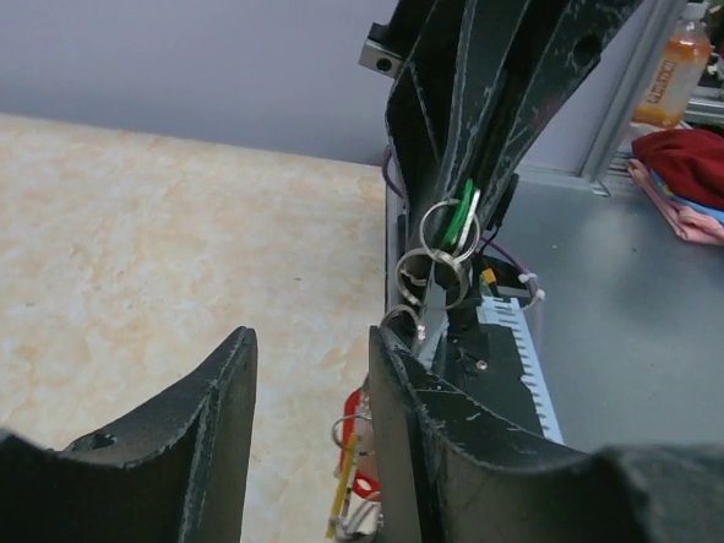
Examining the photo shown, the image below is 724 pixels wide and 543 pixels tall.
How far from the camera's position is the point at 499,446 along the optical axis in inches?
2.90

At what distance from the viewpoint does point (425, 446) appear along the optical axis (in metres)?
0.076

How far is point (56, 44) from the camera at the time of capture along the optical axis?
0.708 metres

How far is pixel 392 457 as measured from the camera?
0.101m

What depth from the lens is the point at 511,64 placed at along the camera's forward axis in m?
0.162

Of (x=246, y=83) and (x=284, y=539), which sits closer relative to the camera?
(x=284, y=539)

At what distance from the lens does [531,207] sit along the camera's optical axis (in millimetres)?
702

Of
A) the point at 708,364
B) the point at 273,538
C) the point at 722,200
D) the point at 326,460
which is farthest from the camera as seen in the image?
the point at 722,200

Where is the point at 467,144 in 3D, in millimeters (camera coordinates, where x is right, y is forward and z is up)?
(31, 162, 38)

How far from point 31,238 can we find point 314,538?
400 mm

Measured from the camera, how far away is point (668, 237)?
683 millimetres

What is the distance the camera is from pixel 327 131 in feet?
2.552

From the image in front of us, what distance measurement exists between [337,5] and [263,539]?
0.626 m

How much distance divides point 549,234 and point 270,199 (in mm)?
335

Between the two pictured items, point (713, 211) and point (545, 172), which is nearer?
point (713, 211)

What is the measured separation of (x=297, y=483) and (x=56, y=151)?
0.551 metres

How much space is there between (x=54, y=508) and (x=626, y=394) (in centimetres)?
48.2

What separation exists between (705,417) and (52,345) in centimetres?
52.0

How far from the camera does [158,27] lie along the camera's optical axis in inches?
27.34

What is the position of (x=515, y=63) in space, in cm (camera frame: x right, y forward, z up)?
(4.5, 16.2, 6.2)

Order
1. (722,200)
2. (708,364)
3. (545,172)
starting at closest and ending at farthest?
(708,364), (722,200), (545,172)

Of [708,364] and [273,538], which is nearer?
[273,538]

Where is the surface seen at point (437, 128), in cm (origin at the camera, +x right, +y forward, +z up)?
(2.5, 18.4, 4.9)
